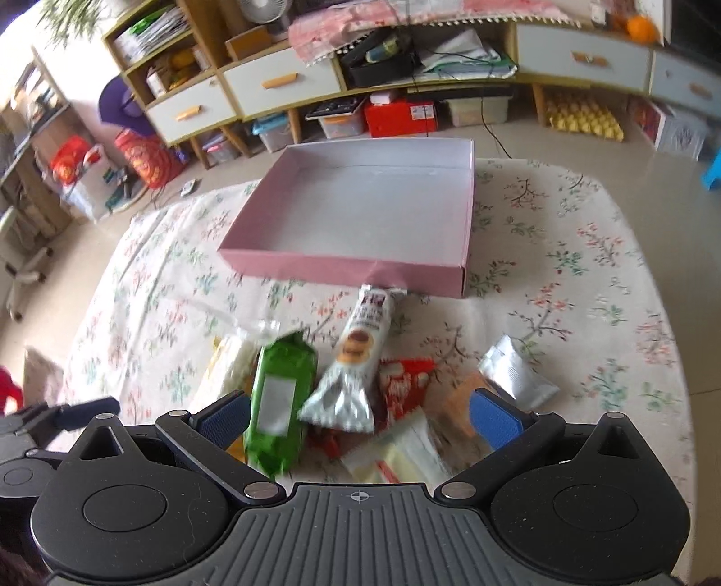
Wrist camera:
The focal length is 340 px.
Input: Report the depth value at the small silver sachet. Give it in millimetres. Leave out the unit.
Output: 225
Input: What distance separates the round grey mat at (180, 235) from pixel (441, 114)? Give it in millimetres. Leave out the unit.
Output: no round grey mat in this image
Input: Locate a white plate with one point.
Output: white plate not found
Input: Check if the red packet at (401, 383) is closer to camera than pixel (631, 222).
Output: yes
